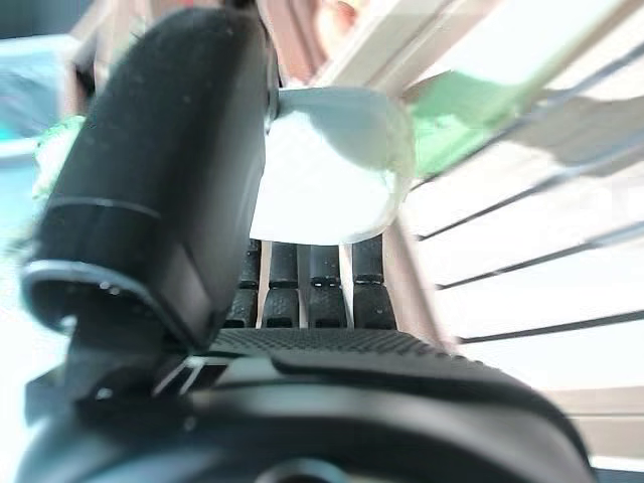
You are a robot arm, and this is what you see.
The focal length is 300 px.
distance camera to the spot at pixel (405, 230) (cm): 43.1
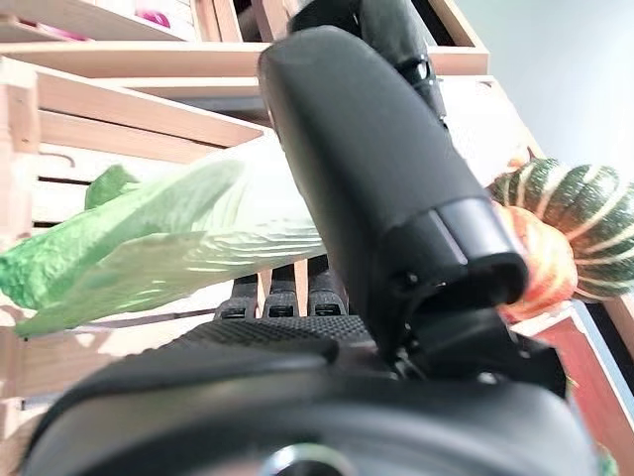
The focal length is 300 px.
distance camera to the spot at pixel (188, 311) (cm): 43.4
